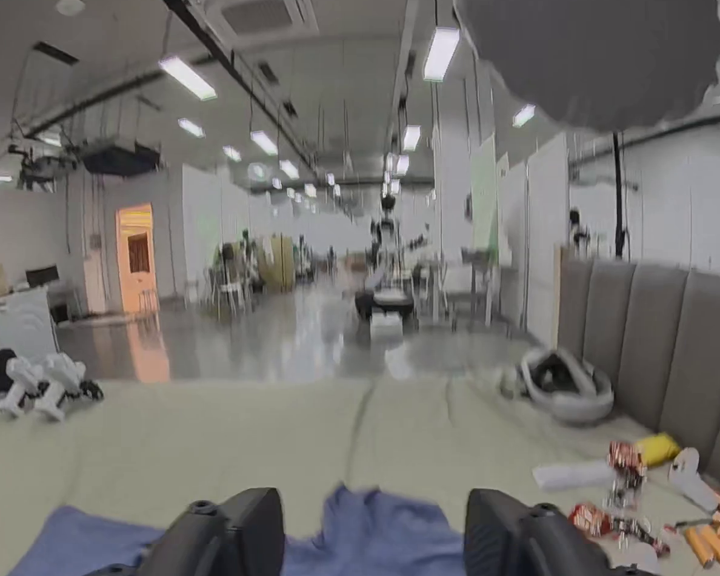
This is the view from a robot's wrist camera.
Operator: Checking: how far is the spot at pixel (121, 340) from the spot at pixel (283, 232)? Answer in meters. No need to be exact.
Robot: 4.01 m
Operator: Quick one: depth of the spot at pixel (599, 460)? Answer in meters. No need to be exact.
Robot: 0.46 m
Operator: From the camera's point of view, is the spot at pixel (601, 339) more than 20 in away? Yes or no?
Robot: yes
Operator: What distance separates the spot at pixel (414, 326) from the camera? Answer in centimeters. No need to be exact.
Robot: 386 cm
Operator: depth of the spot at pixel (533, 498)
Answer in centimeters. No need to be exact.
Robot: 41 cm
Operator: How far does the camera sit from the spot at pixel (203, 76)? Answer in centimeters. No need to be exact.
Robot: 397 cm
